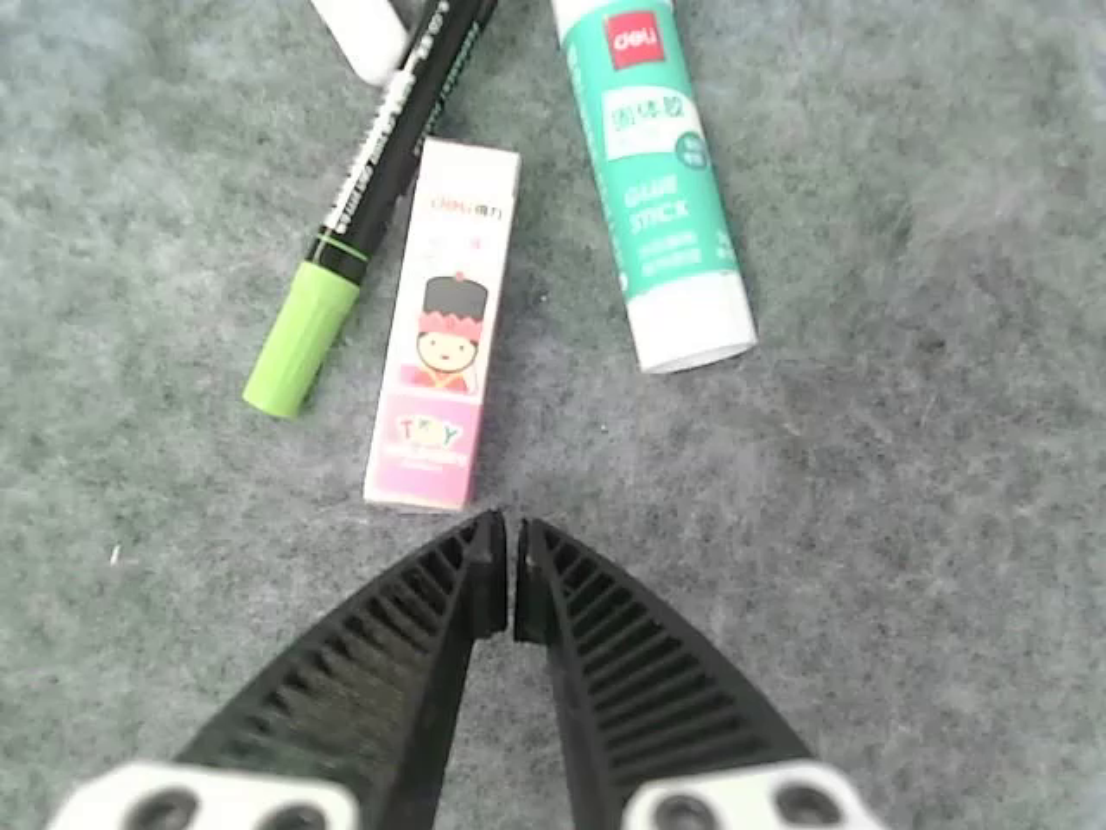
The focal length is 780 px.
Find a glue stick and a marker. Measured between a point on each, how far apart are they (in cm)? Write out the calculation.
Glue stick: at (655, 173), depth: about 12.5 cm
Marker: at (365, 208), depth: about 12.8 cm
Difference in the image plane: about 4.8 cm
Depth difference = 12.8 - 12.5 = 0.3 cm
Total distance = sqrt(difference in the image plane^2 + depth difference^2) = sqrt(4.8^2 + 0.3^2) = 4.8 cm
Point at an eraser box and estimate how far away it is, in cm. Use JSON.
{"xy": [444, 331], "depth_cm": 12.1}
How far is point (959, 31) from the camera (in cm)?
14.9
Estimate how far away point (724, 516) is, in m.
0.14
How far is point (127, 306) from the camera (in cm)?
13.2
